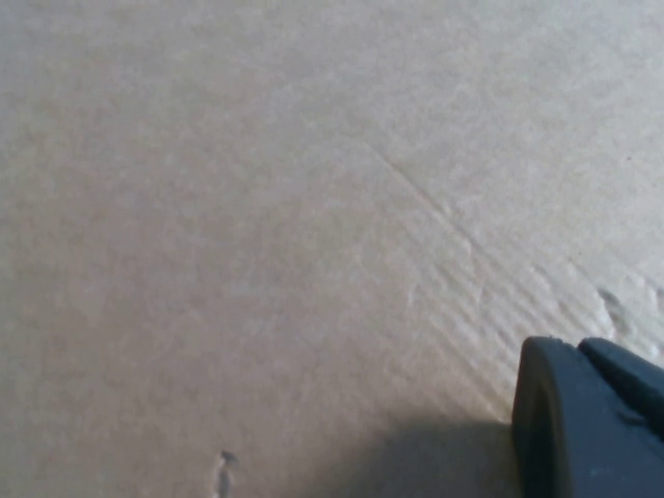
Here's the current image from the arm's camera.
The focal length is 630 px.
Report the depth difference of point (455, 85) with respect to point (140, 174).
32mm.
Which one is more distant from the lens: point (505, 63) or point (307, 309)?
Point (505, 63).
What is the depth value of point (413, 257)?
139mm.
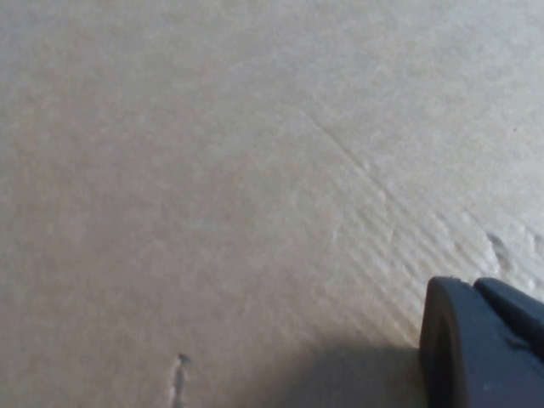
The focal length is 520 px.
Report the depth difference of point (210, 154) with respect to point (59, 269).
25mm.
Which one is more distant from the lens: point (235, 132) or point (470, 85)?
Point (470, 85).
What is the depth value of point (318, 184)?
143mm.
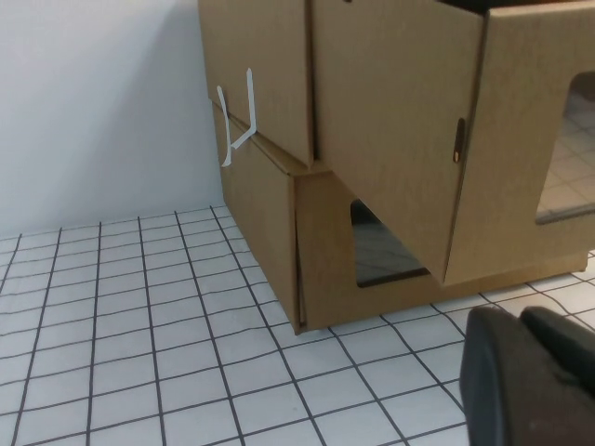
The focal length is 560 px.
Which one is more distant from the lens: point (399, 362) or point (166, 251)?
Point (166, 251).
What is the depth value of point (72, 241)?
685mm.
